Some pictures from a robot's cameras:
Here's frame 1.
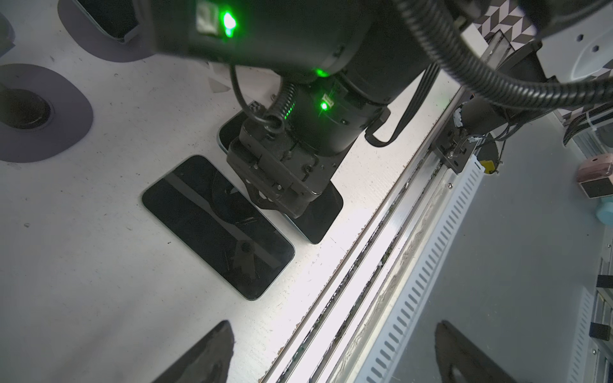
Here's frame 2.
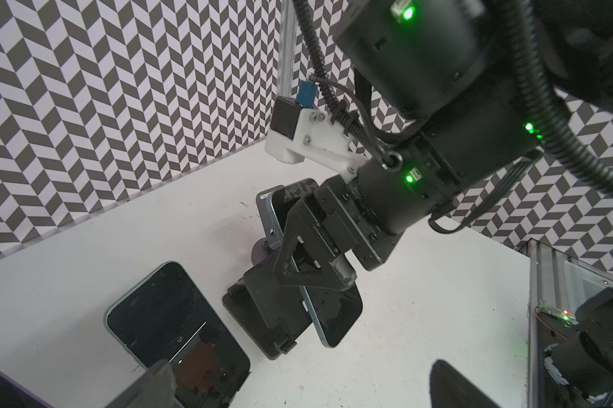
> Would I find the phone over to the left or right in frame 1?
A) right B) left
B)
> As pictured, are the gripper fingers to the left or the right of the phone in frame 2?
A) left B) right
B)
